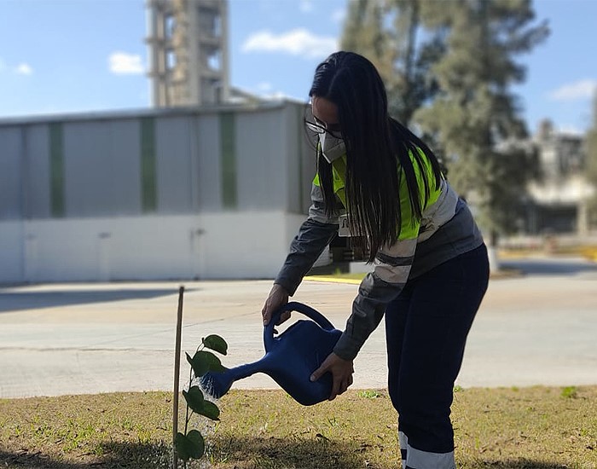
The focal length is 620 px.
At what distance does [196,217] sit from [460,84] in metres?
10.3

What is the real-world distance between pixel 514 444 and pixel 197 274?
1513cm

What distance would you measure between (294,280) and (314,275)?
31cm

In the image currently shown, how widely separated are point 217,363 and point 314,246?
54 cm

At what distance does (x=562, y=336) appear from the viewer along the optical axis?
7180 mm

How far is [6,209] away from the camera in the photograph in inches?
747

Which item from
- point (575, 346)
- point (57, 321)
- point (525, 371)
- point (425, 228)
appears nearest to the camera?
point (425, 228)

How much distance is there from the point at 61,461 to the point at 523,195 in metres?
21.8

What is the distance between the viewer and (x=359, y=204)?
179 centimetres

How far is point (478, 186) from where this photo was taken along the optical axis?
66.7ft

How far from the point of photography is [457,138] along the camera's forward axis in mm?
20453

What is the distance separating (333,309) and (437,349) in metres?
0.66

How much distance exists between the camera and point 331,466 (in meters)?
2.65

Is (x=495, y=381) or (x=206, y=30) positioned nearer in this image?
(x=495, y=381)

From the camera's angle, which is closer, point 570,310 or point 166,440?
point 166,440

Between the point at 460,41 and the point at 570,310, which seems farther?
the point at 460,41

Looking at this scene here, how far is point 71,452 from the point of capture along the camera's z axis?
2721mm

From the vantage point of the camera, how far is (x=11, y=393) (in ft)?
10.4

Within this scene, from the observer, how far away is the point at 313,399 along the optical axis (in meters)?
2.01

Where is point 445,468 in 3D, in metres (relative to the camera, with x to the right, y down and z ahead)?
(0.45, 0.71, 1.89)

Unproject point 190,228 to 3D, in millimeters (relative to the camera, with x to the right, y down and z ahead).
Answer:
(-3153, -162, 18203)

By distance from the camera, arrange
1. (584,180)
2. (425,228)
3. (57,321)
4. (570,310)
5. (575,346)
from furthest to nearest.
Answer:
(584,180) → (570,310) → (575,346) → (57,321) → (425,228)

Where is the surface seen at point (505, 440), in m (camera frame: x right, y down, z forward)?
(1.04, 1.04, 3.14)
